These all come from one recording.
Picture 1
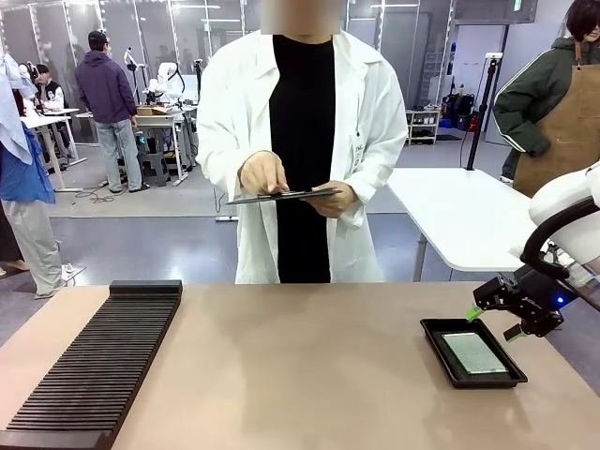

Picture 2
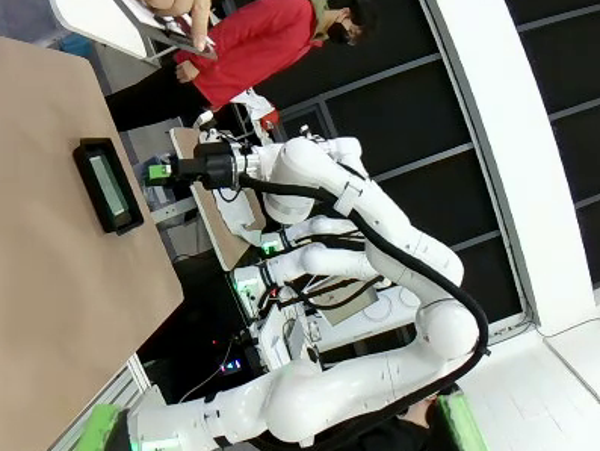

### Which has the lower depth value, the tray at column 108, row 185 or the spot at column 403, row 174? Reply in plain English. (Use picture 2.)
Of the tray at column 108, row 185 and the spot at column 403, row 174, nearest the camera position is the tray at column 108, row 185.

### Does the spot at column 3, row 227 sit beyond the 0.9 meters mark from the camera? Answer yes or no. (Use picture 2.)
No

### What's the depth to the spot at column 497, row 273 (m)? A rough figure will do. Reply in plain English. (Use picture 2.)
The spot at column 497, row 273 appears at a camera distance of 5.2 meters.

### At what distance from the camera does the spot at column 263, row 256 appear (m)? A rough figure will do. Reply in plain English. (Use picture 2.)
From the lens, the spot at column 263, row 256 is about 2.6 meters away.

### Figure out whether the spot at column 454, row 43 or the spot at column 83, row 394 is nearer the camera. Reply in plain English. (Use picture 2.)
Between the spot at column 83, row 394 and the spot at column 454, row 43, the lens is nearest to the spot at column 83, row 394.

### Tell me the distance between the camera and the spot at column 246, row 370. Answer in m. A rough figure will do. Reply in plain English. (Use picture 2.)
By my estimate, the spot at column 246, row 370 is 2.7 meters from the camera.

